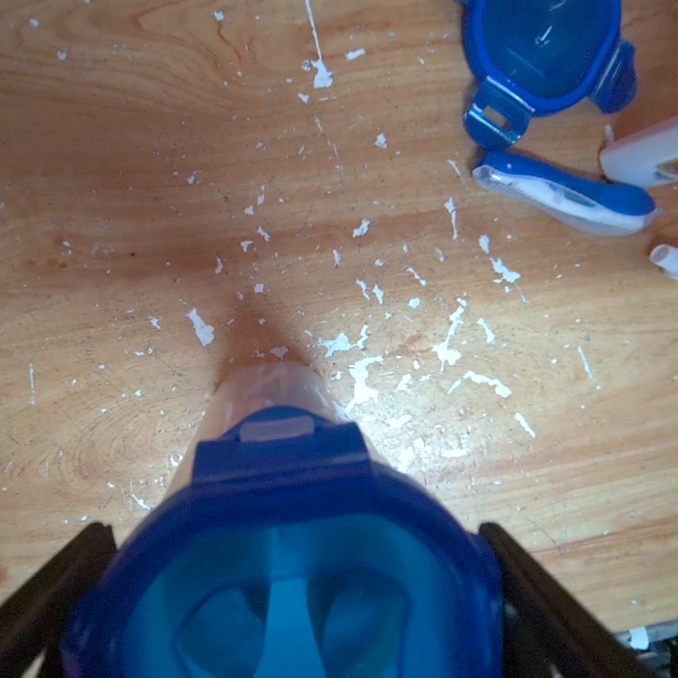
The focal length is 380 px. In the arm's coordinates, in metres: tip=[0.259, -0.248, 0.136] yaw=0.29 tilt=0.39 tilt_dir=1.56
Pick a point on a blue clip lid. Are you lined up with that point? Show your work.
Blue clip lid: at (548, 55)
Spot straight below the gripper: (271, 400)
Gap right in the picture ~ 0.149 m
Gap up in the picture ~ 0.176 m
Picture right, in the arm's axes = (cos(yaw), sin(yaw)) = (cos(0.29), sin(0.29)) = (0.958, 0.286)
Picture up, in the arm's axes = (-sin(yaw), cos(yaw)) = (-0.286, 0.958)
Move = gap right * picture right + gap up * picture up = 0.149 * (0.958, 0.286) + 0.176 * (-0.286, 0.958) = (0.092, 0.211) m
Target = tip + move = (0.259, -0.248) + (0.092, 0.211) = (0.351, -0.037) m
Distance to move = sqrt(0.092**2 + 0.211**2) = 0.230 m
Lined up (within 0.02 m)? 0.230 >= 0.02, so no
